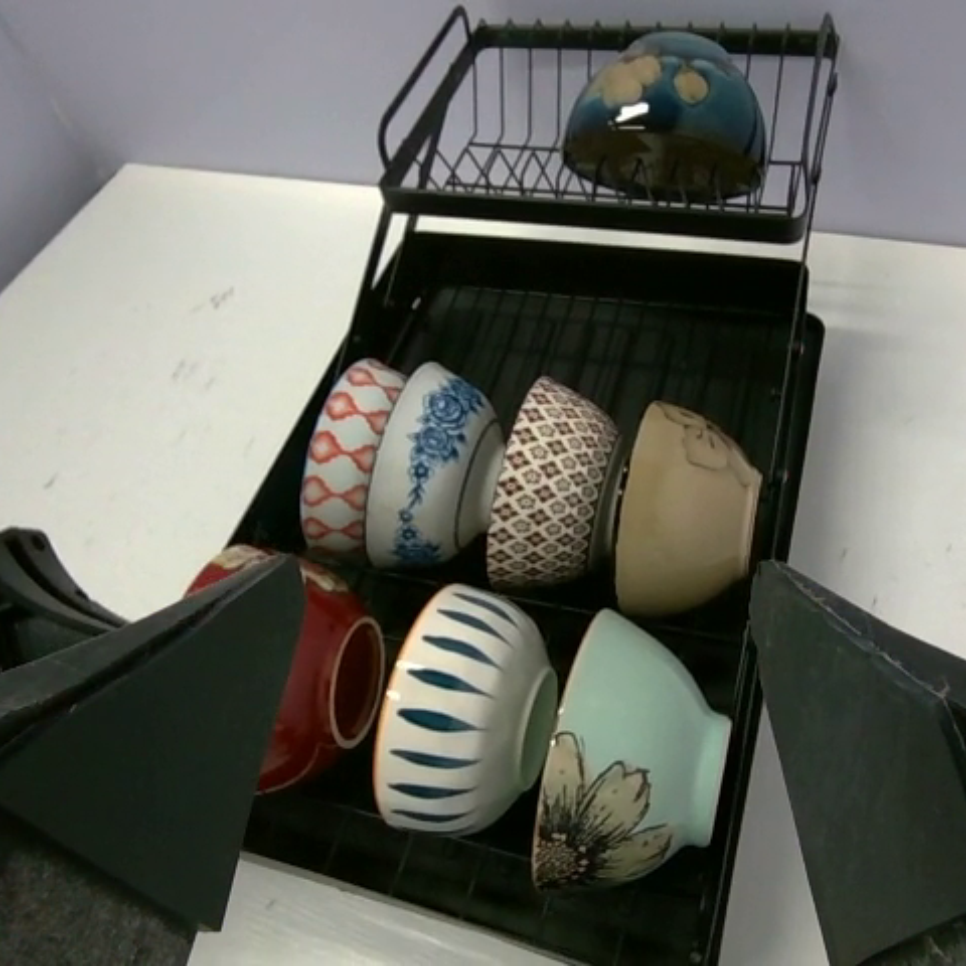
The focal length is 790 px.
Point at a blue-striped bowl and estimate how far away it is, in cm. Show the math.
Position in the image: (467, 709)
Endpoints: (439, 831), (497, 597)
Size in pixels = √((497 - 439)² + (831 - 597)²) = 241 px
Real size ≈ 10.0 cm
Depth = focal length × real size / size in pixels = 790 × 10.0 / 241 = 32.8 cm
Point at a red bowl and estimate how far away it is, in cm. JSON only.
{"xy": [329, 703], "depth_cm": 34.7}
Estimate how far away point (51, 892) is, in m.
0.08
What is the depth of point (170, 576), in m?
0.56
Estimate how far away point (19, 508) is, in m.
0.61
